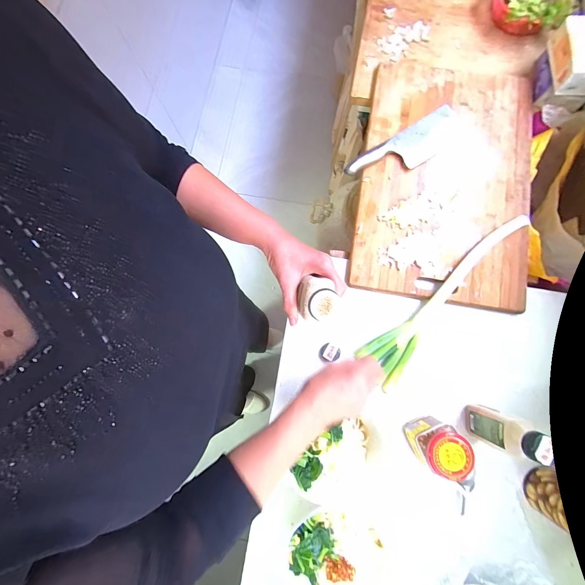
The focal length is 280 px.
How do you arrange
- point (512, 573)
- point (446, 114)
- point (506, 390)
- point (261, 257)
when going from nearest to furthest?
point (512, 573)
point (446, 114)
point (506, 390)
point (261, 257)

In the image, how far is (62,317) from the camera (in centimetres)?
15.6

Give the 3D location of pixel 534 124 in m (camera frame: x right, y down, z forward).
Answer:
(0.588, -0.407, 0.678)

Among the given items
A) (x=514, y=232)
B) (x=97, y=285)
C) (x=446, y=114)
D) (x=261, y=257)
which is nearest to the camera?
(x=97, y=285)

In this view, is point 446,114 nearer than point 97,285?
No

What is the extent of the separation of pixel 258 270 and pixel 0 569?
1294 mm

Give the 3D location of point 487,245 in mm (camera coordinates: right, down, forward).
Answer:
(416, -101, 594)

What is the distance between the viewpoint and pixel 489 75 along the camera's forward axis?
0.690 meters

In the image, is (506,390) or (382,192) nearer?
(382,192)

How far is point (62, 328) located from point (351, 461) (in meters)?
0.490

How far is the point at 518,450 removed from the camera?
1.452ft

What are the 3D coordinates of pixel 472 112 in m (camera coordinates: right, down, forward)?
(0.429, -0.427, 0.663)

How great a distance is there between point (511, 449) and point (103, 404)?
0.575 m

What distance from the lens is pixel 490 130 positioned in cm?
66.1

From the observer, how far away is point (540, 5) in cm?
70.6

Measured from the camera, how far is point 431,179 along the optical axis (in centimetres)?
63.2

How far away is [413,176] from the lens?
631 mm

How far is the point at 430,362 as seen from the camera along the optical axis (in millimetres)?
591

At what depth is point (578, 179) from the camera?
63.6 centimetres

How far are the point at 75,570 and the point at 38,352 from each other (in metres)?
0.184

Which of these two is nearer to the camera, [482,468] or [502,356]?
[482,468]

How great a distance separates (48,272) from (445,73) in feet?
3.060

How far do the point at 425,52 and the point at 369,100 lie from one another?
224 mm
